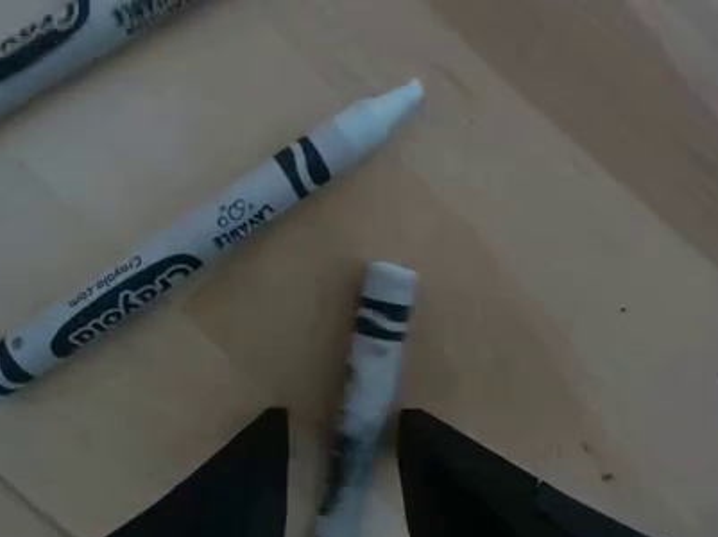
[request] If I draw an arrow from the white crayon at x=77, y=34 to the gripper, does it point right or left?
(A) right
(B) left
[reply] A
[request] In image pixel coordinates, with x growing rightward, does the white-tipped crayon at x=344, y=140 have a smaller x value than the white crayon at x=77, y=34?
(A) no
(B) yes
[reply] A
